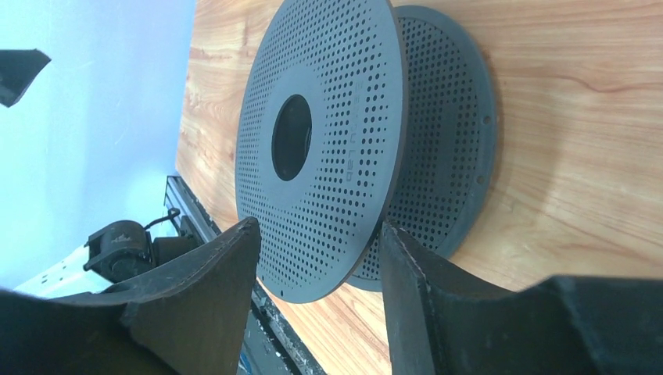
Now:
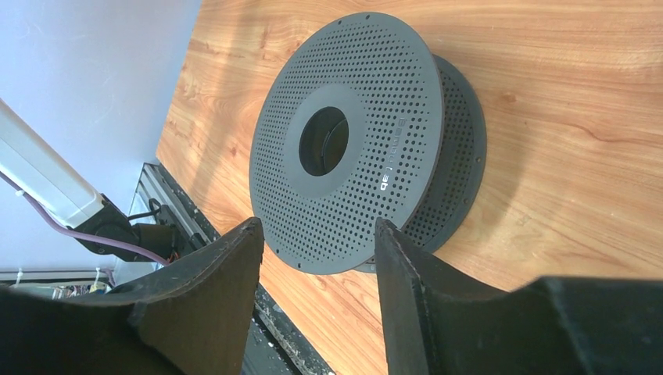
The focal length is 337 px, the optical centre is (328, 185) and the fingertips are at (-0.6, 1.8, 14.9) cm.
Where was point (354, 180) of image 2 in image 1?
[320, 176]
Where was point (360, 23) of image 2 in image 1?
out of view
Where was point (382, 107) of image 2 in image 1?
[338, 85]
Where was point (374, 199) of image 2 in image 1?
[341, 196]
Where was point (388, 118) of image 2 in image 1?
[343, 96]
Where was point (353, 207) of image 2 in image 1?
[322, 211]
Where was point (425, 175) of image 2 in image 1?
[390, 159]
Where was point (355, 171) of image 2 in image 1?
[320, 166]
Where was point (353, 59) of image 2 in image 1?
[312, 33]
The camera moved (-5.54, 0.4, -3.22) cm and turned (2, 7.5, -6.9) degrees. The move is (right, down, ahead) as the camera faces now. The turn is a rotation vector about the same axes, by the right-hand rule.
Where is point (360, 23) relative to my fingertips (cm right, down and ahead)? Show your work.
Match in image 1: out of view, so can't triangulate
Depth by eye ≈ 24.7 cm
Right of the camera = (x - centre x) * depth / focal length = (360 - 328) * 24.7 / 337 = 2.3 cm
Down from the camera = (y - centre y) * depth / focal length = (23 - 185) * 24.7 / 337 = -11.9 cm
From the fingertips = (right, down, depth) - fingertips = (2.3, -11.9, 24.7) - (-0.6, 1.8, 14.9) = (2.9, -13.7, 9.8) cm
If I closed now, would that point be between the fingertips? no
